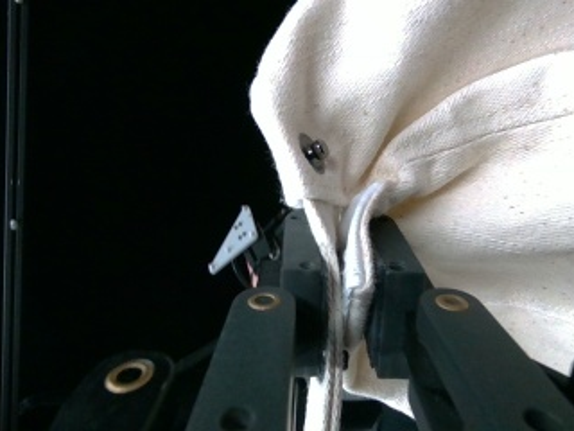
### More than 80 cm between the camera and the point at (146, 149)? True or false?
true

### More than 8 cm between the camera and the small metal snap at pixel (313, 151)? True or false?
true

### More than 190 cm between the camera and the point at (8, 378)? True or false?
false

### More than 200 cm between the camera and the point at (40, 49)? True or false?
false

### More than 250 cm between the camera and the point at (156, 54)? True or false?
false

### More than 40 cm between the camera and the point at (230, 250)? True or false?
true

